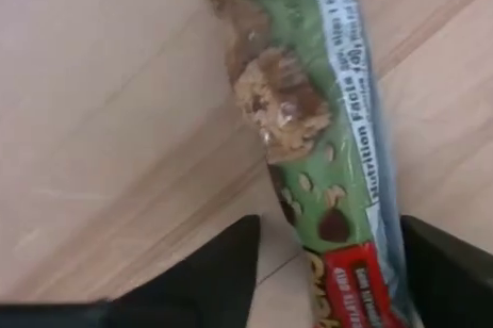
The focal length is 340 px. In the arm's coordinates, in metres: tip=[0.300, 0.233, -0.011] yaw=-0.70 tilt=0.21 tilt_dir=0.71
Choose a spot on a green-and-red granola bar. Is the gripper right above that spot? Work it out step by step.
Green-and-red granola bar: at (323, 127)
Spot straight below the gripper: (324, 237)
Gap right in the image ≈ -0.005 m
Gap up in the image ≈ 0.035 m
Image right, in the arm's axes = (cos(yaw), sin(yaw)) = (cos(-0.70), sin(-0.70)) = (0.765, -0.644)
Image up, in the arm's axes = (-sin(yaw), cos(yaw)) = (0.644, 0.765)
Move = gap right × image right + gap up × image up = -0.005 × (0.765, -0.644) + 0.035 × (0.644, 0.765) = (0.019, 0.030) m
New position = tip + move = (0.300, 0.233) + (0.019, 0.030) = (0.319, 0.263) m
Distance to move = √(0.019² + 0.030²) = 0.036 m
Lined up (within 0.02 m)? 0.036 ≥ 0.02, so no
